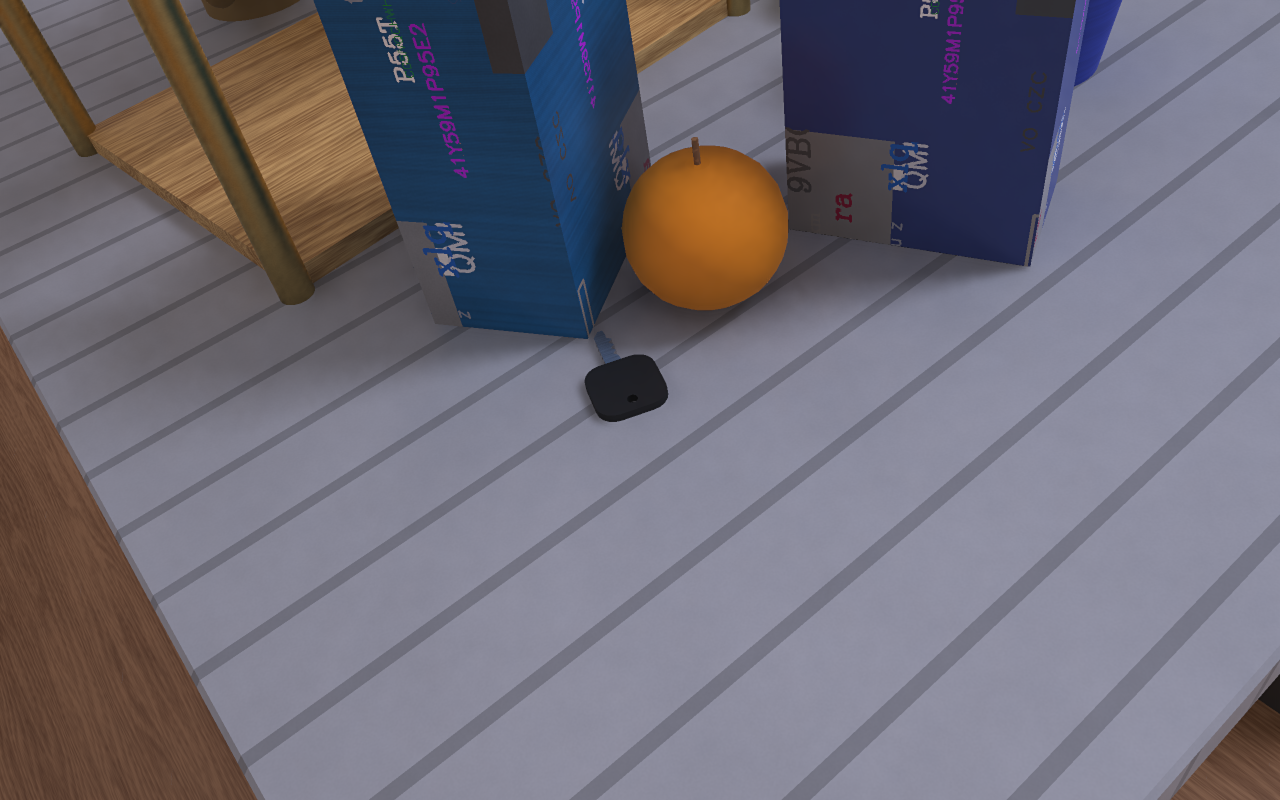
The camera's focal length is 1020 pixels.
Q1. What's the range from the camera to the key at <624, 383> (cm)? Just the number.
A1. 37.4

Q2. What's the range from the camera to point <639, 268> (cm)? Just the number.
A2. 38.0

Q3. What's the range from the camera to point <384, 34> (cm)? Just the number.
A3. 32.2

Q4. What's the range from the camera to point <289, 497> (cm)? Just the number.
A4. 36.2

Q5. What's the range from the camera to point <623, 268> (cm)? Just the number.
A5. 42.7

Q6. What's the range from the camera to point <879, 16> (cm)? Just the number.
A6. 34.7

